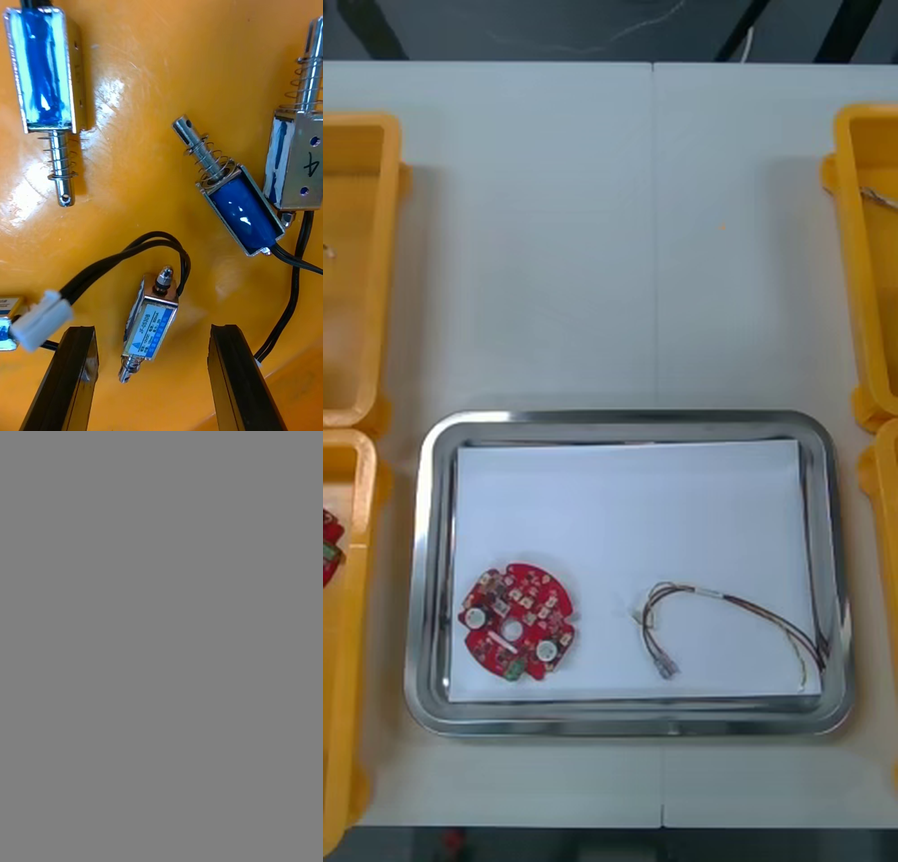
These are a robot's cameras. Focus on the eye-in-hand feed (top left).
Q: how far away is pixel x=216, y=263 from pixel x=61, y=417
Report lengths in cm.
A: 6.9 centimeters
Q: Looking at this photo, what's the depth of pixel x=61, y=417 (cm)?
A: 6.6 centimeters
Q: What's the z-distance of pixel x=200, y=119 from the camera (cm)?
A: 8.6 centimeters
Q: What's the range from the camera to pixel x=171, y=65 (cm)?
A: 8.1 centimeters
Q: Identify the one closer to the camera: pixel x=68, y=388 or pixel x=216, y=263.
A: pixel x=68, y=388
